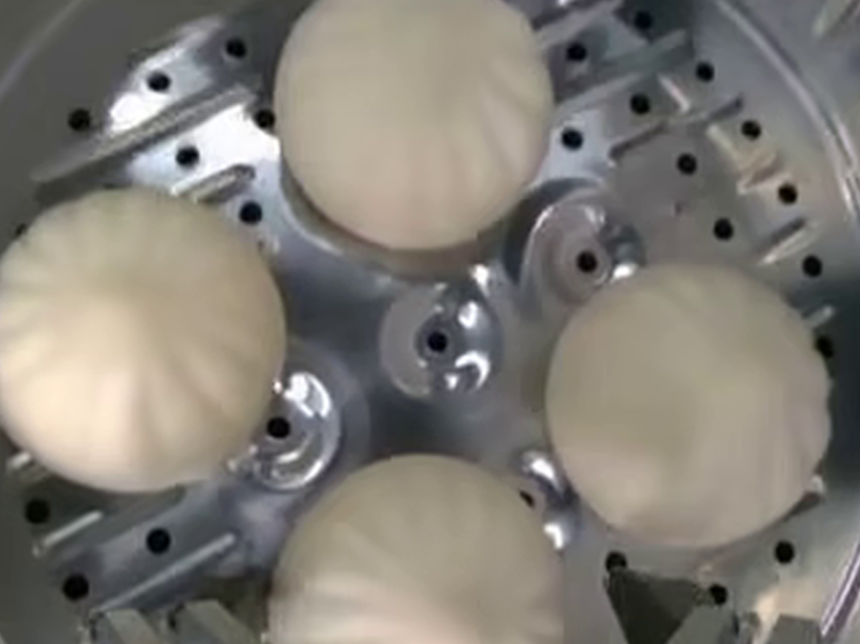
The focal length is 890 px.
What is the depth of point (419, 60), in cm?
21.8
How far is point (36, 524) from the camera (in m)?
0.239
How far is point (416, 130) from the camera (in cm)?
22.1
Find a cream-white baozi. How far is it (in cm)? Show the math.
Position in the image: (130, 311)
Edges: (82, 479), (175, 198)
Size in the image = sqrt((175 - 82)^2 + (479 - 198)^2) = 296 px
True size: about 7.2 cm
Depth = focal length * true size / size in the image = 890 * 7.2 / 296 = 21.6 cm
